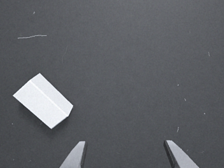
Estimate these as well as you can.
Of the pair the spot at x=163, y=131 and the block at x=44, y=101, the one farther out is the spot at x=163, y=131.
Along the camera's viewing axis, the spot at x=208, y=67 is 23.1 centimeters out.
The estimated depth of the spot at x=193, y=42 from the camera is 22.0 centimeters.
